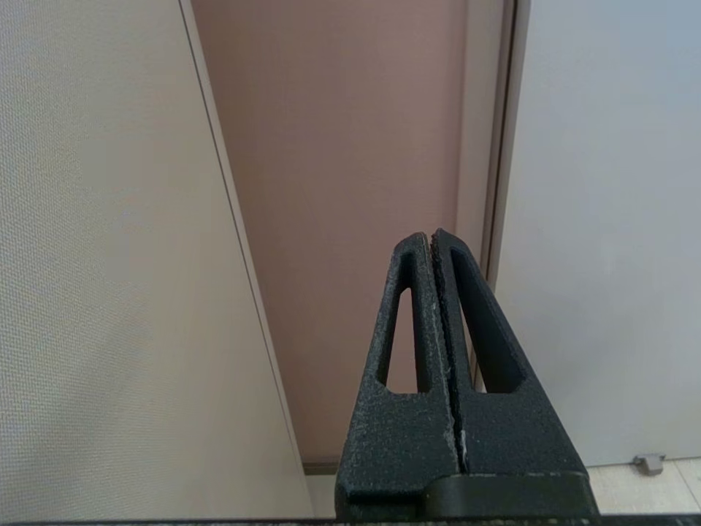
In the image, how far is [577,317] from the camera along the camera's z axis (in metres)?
0.617

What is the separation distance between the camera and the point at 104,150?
0.267 m

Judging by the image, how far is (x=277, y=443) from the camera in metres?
0.606

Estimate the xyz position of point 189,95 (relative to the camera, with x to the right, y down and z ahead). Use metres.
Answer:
(-0.125, -0.131, 0.381)

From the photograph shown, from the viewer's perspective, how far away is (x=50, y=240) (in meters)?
0.224

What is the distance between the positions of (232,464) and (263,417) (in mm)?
109

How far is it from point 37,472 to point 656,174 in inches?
23.01

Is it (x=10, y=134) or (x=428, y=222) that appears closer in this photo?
(x=10, y=134)

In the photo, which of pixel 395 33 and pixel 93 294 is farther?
pixel 395 33

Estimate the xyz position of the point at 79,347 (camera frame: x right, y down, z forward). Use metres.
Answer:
(-0.132, 0.041, 0.241)

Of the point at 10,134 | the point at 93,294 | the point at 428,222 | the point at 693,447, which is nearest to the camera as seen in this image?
the point at 10,134

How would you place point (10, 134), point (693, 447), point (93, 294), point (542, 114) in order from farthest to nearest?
point (693, 447) > point (542, 114) > point (93, 294) > point (10, 134)

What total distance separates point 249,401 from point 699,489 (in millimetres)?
785

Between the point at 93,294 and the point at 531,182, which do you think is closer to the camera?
the point at 93,294

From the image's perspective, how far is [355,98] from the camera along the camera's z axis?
1.692 ft

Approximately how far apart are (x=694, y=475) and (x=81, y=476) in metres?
0.942

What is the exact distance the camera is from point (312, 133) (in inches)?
21.30

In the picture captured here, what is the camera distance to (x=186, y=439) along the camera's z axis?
13.80 inches

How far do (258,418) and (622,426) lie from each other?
597 millimetres

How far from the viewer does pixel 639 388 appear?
68.9cm

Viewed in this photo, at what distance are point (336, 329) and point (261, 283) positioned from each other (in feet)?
0.417

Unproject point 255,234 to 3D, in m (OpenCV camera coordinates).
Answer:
(-0.120, -0.037, 0.619)

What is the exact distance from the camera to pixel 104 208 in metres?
0.266
